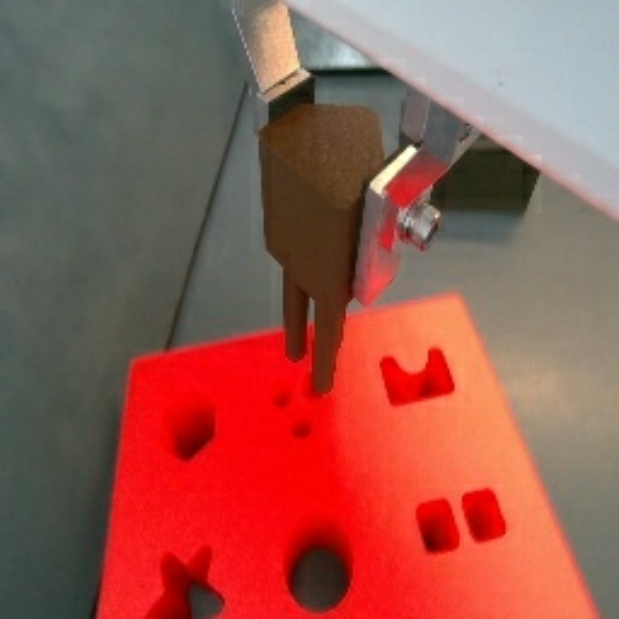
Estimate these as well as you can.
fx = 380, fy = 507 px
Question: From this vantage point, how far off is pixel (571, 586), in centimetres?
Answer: roughly 17.7 cm

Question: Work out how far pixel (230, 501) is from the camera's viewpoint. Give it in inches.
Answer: roughly 8.1 in

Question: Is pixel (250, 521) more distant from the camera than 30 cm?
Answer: no

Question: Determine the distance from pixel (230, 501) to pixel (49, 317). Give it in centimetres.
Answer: roughly 15.8 cm

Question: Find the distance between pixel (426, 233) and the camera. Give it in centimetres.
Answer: roughly 10.2 cm

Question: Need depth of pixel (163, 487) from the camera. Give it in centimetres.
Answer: roughly 21.0 cm

